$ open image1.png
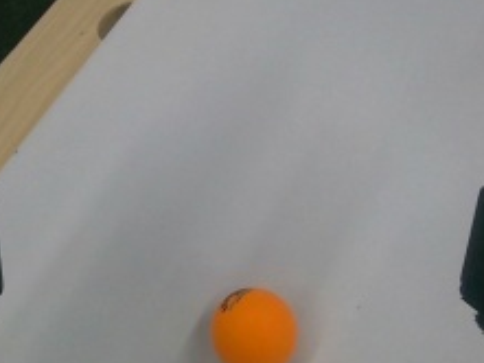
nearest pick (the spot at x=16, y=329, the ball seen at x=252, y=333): The ball seen at x=252, y=333
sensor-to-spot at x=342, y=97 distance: 31.2 cm
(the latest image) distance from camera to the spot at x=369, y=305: 25.2 cm
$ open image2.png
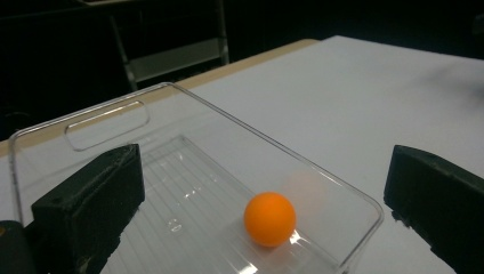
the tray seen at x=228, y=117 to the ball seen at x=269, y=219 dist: 9.5 cm
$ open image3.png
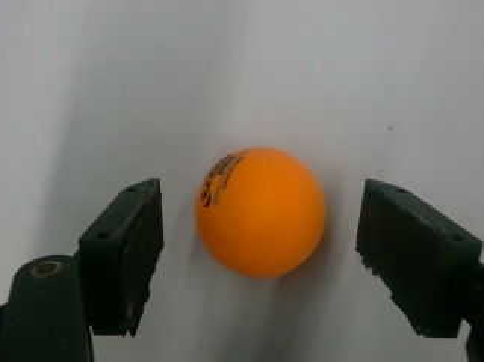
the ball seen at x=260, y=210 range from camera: 9.0 cm
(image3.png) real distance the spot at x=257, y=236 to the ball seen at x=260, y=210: 0.7 cm
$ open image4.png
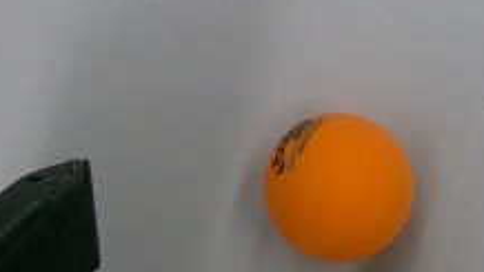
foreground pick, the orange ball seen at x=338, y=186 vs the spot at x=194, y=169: The orange ball seen at x=338, y=186
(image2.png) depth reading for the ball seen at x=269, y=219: 18.2 cm
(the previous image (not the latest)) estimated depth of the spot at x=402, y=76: 12.1 cm
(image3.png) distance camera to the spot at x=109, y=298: 6.6 cm
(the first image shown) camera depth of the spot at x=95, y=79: 34.4 cm
